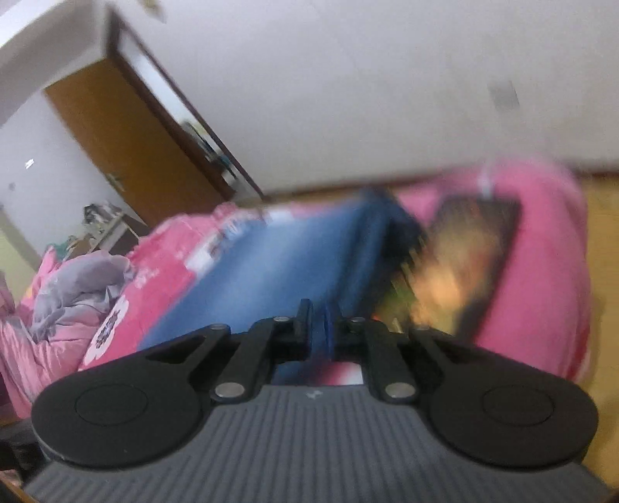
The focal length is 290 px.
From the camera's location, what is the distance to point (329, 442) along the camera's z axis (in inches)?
1.69

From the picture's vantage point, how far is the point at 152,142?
2.013 metres

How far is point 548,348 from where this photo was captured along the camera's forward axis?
0.395 feet

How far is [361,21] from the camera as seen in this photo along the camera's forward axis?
2.319 ft

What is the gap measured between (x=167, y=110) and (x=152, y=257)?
2.014m

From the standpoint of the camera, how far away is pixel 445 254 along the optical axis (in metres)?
0.172

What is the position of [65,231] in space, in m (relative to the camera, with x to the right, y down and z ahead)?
(-1.955, -0.052, 1.647)

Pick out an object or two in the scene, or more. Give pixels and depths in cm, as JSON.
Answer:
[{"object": "wooden door", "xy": [127, 151], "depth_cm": 183.5}, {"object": "pink floral blanket", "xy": [549, 271], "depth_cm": 14.0}, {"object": "dark tablet", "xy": [464, 263], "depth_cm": 16.0}]

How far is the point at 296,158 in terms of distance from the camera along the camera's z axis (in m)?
1.455

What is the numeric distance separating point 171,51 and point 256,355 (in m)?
1.809

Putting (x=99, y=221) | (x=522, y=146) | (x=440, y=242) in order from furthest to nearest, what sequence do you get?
1. (x=99, y=221)
2. (x=522, y=146)
3. (x=440, y=242)

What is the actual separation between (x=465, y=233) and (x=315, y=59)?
99.4cm

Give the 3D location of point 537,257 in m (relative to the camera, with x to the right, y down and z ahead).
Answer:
(0.143, 0.012, 0.146)

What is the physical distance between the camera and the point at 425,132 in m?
0.914

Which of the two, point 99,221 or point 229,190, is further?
point 229,190

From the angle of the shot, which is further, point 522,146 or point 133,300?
point 522,146

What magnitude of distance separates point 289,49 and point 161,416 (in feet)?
3.831

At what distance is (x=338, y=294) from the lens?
0.175 metres
